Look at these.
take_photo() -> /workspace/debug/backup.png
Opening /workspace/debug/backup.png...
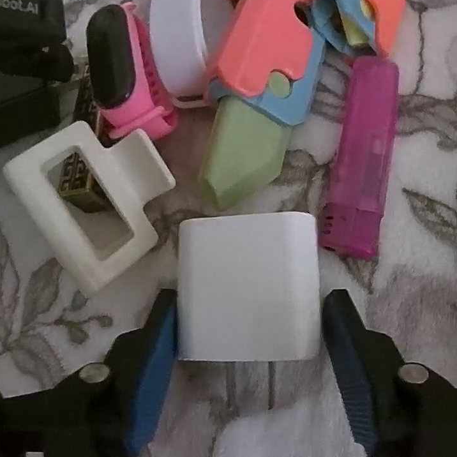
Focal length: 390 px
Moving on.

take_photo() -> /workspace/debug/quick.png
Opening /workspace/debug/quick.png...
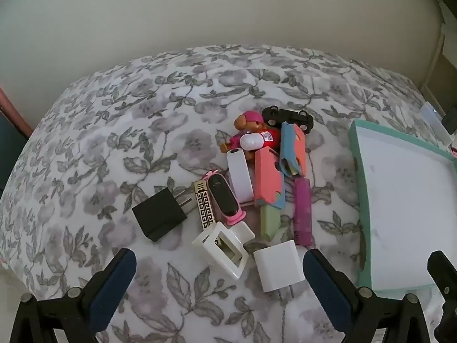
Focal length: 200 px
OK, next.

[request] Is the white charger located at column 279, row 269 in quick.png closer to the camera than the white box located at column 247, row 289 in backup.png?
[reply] no
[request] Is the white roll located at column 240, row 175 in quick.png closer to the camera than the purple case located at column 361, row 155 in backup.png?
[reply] no
